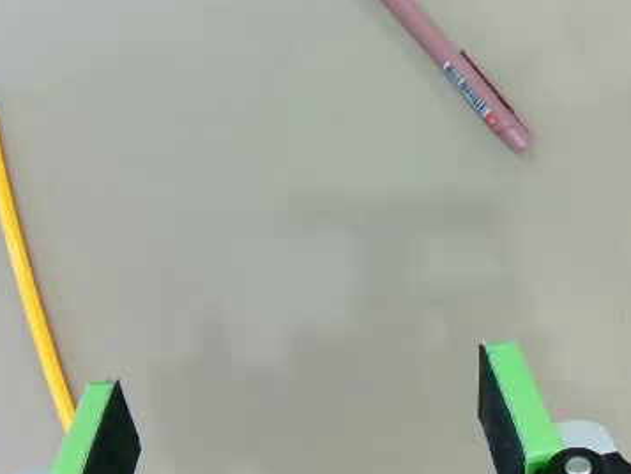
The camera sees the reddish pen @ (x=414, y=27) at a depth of 249 mm.
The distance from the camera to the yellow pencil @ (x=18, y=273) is 263 mm.
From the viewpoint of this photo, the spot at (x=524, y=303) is 243 mm away.
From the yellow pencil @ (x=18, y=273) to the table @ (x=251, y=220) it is 108 mm.
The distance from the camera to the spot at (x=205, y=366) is 258 mm.
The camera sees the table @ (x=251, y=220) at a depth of 258 mm.
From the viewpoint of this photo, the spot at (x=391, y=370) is 249 mm away.
